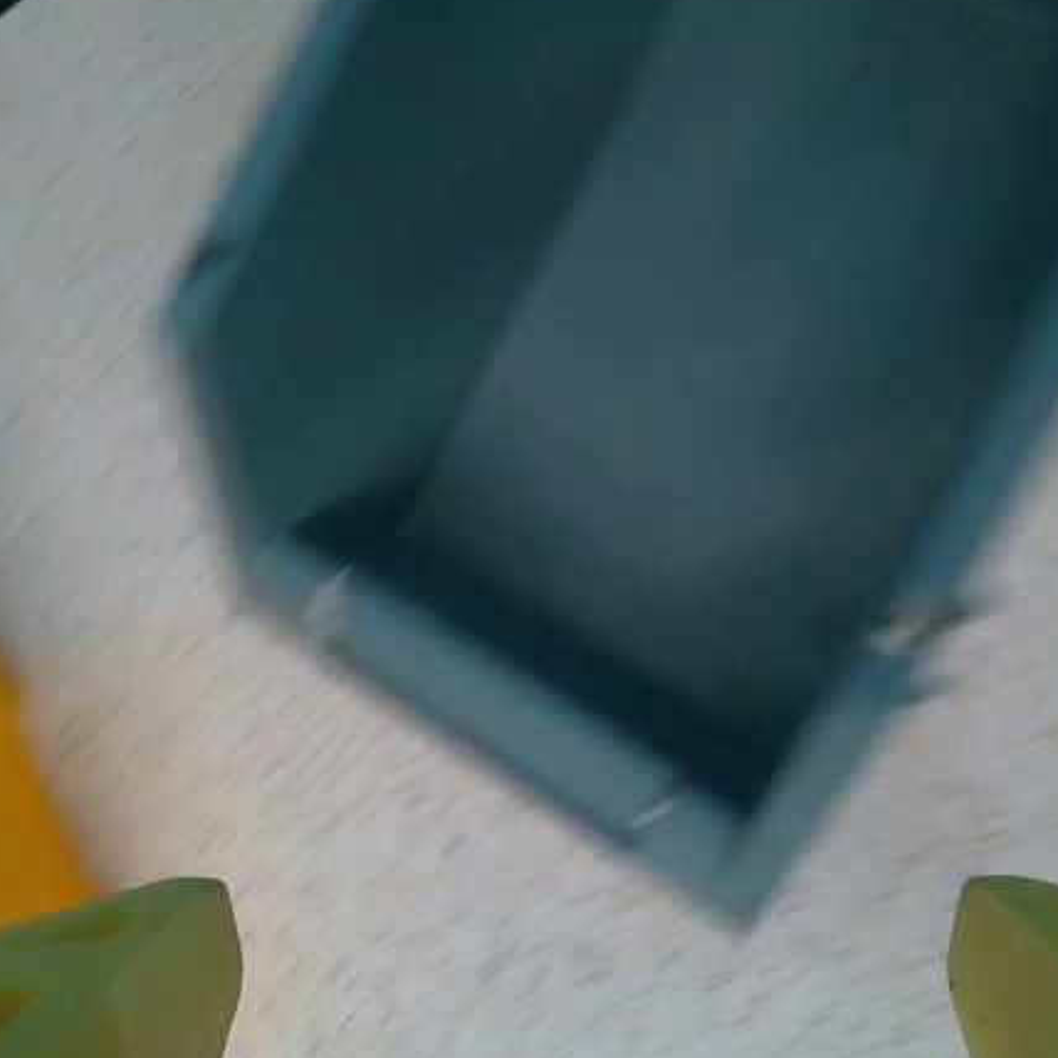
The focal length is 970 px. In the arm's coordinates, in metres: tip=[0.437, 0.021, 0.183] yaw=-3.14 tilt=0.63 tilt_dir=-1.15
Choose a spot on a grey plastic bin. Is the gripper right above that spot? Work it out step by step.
Grey plastic bin: at (636, 310)
Spot straight below the gripper: (762, 777)
Offset right in the image ≈ -0.035 m
Offset up in the image ≈ 0.127 m
Image right, in the arm's axes = (cos(yaw), sin(yaw)) = (cos(-3.14), sin(-3.14)) = (-1.000, -0.002)
Image up, in the arm's axes = (-sin(yaw), cos(yaw)) = (0.002, -1.000)
Move = offset right * image right + offset up * image up = -0.035 * (-1.000, -0.002) + 0.127 * (0.002, -1.000) = (0.035, -0.127) m
New position = tip + move = (0.437, 0.021) + (0.035, -0.127) = (0.472, -0.106) m
Distance to move = sqrt(0.035^2 + (-0.127)^2) = 0.132 m
Lined up (within 0.02 m)? 0.132 >= 0.02, so no
